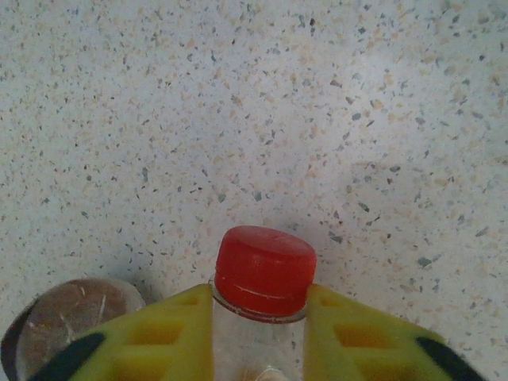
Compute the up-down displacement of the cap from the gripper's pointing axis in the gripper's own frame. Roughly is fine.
16 millimetres up
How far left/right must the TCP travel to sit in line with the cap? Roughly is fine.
2 millimetres right
